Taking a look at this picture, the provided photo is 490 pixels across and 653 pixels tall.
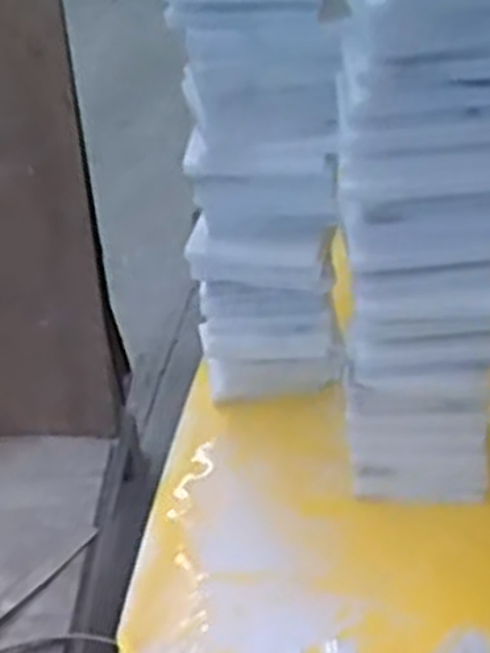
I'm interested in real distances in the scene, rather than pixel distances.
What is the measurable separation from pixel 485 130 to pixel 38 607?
1037 mm

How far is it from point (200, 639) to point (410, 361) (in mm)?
240

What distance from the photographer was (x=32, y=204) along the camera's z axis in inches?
59.74

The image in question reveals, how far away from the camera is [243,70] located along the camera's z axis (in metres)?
0.686

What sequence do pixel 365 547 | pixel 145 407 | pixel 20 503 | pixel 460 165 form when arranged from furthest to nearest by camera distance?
pixel 145 407 > pixel 20 503 > pixel 365 547 > pixel 460 165

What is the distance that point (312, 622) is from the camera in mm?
696

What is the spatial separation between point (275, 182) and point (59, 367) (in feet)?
3.213

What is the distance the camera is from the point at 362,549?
782mm

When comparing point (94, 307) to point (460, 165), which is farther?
point (94, 307)

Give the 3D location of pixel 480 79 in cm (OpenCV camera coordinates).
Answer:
(12.5, -13.0, 56.7)

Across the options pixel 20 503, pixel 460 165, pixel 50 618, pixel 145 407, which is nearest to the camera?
pixel 460 165

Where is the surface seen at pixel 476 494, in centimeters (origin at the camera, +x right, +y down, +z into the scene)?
(17.0, 12.3, 74.0)

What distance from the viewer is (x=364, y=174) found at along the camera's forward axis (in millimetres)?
625

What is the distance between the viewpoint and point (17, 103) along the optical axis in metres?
1.431

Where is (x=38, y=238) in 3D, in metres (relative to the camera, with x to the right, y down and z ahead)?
(-0.303, -0.125, 1.542)

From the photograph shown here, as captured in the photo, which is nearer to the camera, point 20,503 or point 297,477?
point 297,477

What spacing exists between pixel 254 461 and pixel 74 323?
2.738 feet

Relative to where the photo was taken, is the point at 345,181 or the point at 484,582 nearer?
the point at 345,181

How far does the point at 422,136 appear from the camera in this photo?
1.964 feet

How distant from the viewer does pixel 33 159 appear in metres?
1.480

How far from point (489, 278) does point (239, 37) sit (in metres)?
0.218

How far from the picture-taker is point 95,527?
151.6 cm

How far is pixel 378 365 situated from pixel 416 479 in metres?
0.106
